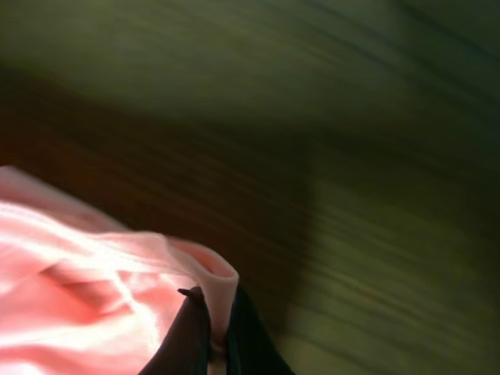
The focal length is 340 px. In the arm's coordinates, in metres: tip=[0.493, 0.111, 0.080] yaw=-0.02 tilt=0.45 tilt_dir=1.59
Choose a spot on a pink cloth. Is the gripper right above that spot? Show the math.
Pink cloth: at (31, 295)
Spot straight below the gripper: (223, 256)
Offset right in the picture ≈ -0.087 m
Offset up in the picture ≈ -0.014 m
Picture right, in the arm's axes = (cos(yaw), sin(yaw)) = (cos(-0.02), sin(-0.02)) = (1.000, -0.020)
Picture up, in the arm's axes = (-sin(yaw), cos(yaw)) = (0.020, 1.000)
Move = offset right × picture right + offset up × picture up = -0.087 × (1.000, -0.020) + (-0.014) × (0.020, 1.000) = (-0.087, -0.012) m
New position = tip + move = (0.493, 0.111) + (-0.087, -0.012) = (0.406, 0.099) m
Length of the move = √((-0.087)² + (-0.012)²) = 0.088 m
Lined up (within 0.02 m)? 0.088 ≥ 0.02, so no
